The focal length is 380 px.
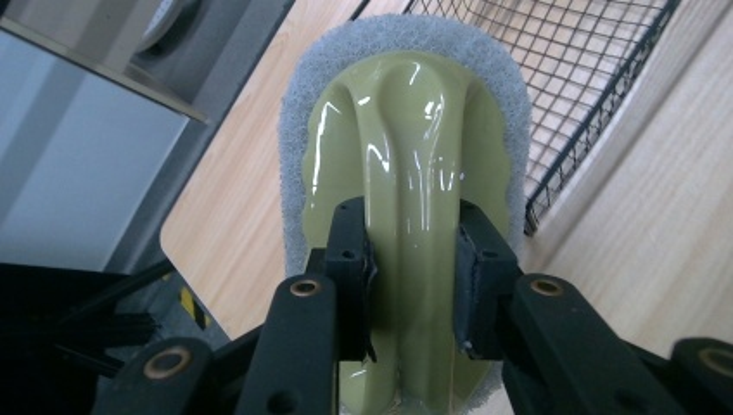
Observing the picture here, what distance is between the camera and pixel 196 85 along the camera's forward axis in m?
1.522

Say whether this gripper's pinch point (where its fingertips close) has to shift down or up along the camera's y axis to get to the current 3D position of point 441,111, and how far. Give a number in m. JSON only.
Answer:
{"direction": "up", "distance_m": 0.028}

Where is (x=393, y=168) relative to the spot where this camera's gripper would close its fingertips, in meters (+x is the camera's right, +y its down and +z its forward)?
(-0.004, -0.015, -0.029)

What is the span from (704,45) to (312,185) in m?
0.290

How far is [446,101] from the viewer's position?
0.082 meters

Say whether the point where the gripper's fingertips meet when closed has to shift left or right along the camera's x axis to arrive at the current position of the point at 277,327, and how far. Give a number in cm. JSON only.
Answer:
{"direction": "left", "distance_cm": 2.5}

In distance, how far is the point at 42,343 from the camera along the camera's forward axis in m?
1.024

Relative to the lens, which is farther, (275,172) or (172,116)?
(172,116)

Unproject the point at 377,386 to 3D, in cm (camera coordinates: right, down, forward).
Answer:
(0.3, 4.3, 9.0)

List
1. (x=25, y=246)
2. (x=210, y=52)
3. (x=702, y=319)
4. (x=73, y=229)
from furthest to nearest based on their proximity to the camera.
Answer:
(x=210, y=52), (x=73, y=229), (x=25, y=246), (x=702, y=319)

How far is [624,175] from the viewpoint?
24.7 centimetres

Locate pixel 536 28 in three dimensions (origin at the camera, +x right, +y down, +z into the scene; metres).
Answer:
(0.137, -0.142, 0.295)

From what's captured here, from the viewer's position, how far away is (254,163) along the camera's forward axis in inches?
16.13

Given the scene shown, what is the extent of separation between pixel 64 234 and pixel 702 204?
5.108 ft

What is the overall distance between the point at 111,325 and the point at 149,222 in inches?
15.24

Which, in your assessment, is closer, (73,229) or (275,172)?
(275,172)

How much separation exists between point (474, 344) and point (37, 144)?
1.377m

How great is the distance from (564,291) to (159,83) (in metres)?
1.807

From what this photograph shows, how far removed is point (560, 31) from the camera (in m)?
0.286

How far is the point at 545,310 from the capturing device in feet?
0.211

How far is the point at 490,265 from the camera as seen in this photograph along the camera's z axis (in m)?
0.075

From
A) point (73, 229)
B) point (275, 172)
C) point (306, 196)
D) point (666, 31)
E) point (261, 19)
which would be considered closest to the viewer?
point (306, 196)

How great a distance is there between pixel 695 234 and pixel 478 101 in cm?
22.1

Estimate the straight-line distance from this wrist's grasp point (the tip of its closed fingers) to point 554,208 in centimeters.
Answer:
19.4

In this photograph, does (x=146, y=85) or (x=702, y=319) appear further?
(x=146, y=85)

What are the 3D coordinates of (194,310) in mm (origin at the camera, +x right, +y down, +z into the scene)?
(-580, 353, 1268)

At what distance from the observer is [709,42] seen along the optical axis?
0.241m
